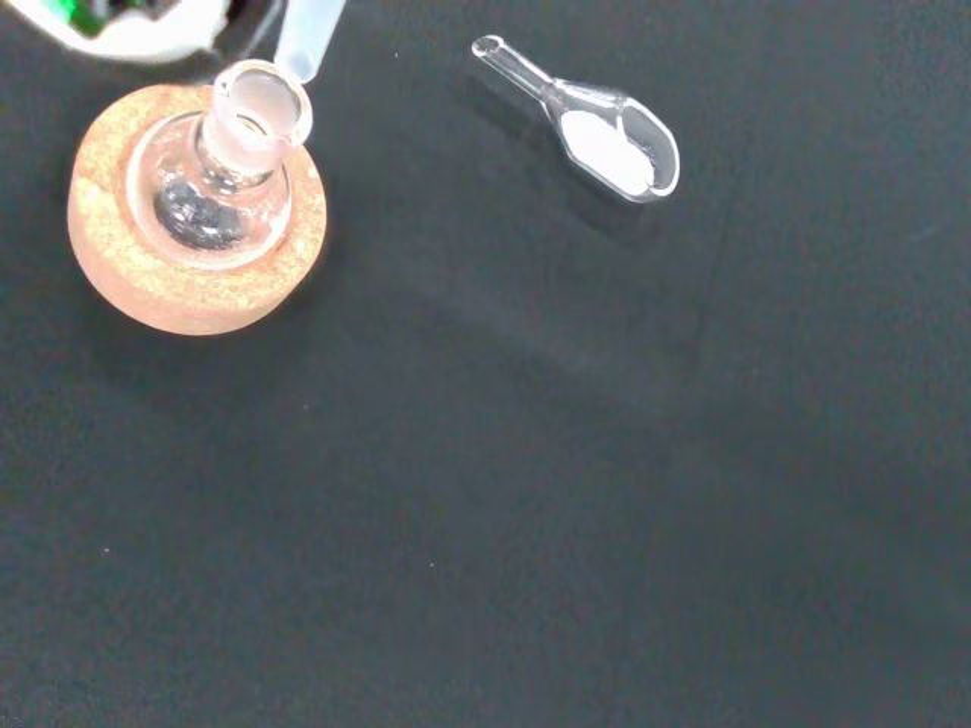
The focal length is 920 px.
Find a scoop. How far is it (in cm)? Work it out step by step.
Position in the image: (612, 135)
Endpoints: (479, 40), (675, 183)
Apparent span = √((675 - 479)² + (183 - 40)²) = 243 px
True span ≈ 10.8 cm
Depth = focal length · true span / apparent span = 920 · 10.8 / 243 = 40.9 cm
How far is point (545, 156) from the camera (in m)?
0.404
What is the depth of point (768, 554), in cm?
41.5
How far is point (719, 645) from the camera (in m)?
0.392
